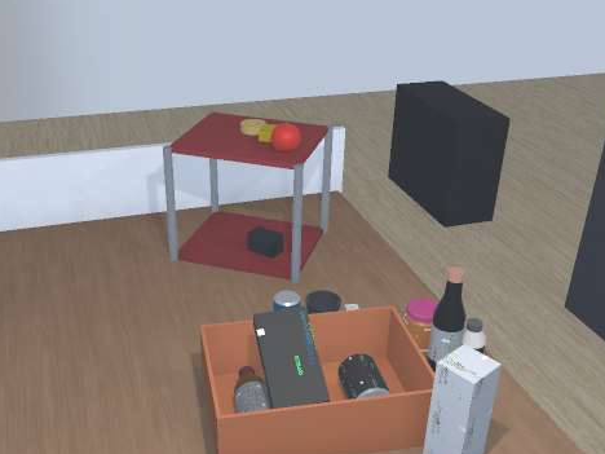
(1) Compute the depth of the bottle @ (447, 320) in camera coordinates. In feet, please.
Solution: 4.5 ft
(2) Compute the depth of the box @ (290, 358) in camera coordinates. In feet, please.
Solution: 4.1 ft
(3) Compute the depth of the can @ (361, 377) in camera coordinates. In feet, please.
Solution: 4.3 ft
(4) Compute the depth of the block @ (265, 242) in camera coordinates. In feet, please.
Solution: 5.9 ft
(5) Compute the depth of the point at (270, 232) in camera coordinates. In feet, please.
Solution: 6.0 ft
